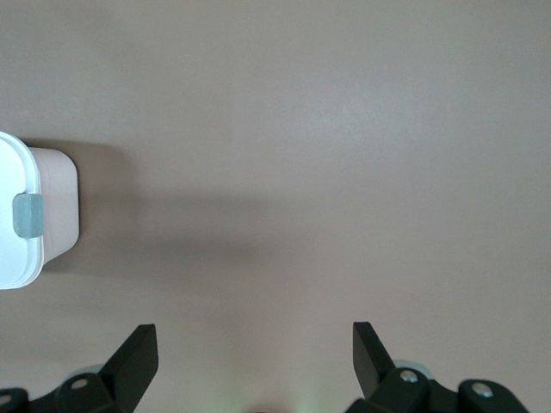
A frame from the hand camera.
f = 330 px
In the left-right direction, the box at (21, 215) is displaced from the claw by 30.3 cm to the left.
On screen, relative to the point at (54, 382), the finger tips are higher.
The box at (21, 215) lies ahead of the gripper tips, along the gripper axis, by 25.2 cm.
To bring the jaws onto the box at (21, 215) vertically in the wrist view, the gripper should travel 2.2 cm up.
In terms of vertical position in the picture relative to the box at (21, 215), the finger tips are further down.
